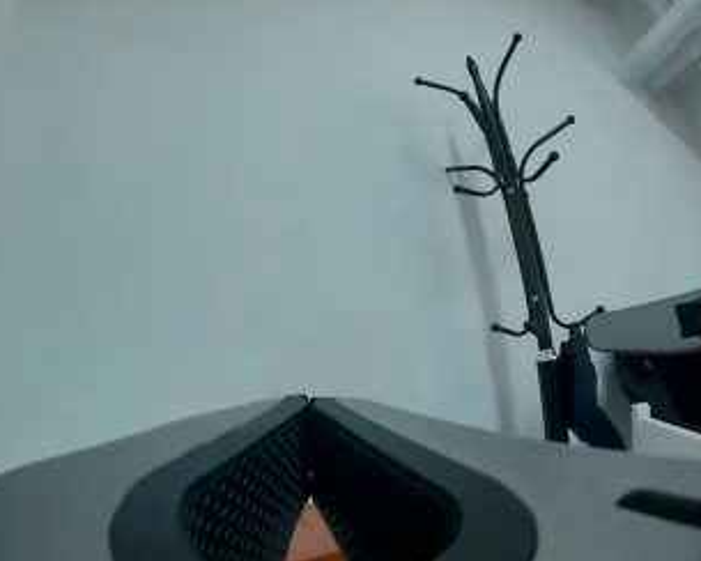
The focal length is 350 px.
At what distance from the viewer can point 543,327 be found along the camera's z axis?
704 mm

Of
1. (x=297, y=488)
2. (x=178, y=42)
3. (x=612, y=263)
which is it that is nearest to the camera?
(x=297, y=488)

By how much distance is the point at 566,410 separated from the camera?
65.7cm

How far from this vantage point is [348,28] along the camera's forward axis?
1.04 meters

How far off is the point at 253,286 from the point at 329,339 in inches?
8.56

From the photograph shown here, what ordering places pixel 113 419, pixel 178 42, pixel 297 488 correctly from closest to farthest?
pixel 297 488
pixel 113 419
pixel 178 42

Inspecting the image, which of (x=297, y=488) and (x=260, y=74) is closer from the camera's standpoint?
(x=297, y=488)

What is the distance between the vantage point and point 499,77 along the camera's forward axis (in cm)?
75.7

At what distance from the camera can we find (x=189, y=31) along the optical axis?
92.1 centimetres

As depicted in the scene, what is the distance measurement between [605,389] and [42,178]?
170.6 centimetres

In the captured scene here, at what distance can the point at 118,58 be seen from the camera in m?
0.85

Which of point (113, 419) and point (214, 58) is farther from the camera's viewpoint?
point (214, 58)

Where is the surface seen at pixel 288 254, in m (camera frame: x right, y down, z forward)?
(-0.151, -0.063, 0.831)

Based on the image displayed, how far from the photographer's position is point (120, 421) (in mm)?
674

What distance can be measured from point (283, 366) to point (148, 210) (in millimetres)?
521

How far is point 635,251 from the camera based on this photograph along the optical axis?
106.5cm

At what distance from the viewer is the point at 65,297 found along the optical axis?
27.41 inches

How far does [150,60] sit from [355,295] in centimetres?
98.9

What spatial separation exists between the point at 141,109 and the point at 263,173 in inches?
17.44

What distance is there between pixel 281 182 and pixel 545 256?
31.31 inches

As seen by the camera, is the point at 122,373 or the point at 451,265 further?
the point at 451,265

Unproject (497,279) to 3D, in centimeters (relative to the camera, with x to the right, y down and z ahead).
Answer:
(40.4, 0.3, 92.9)

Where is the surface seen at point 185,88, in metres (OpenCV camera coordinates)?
(-0.497, -0.576, 0.873)
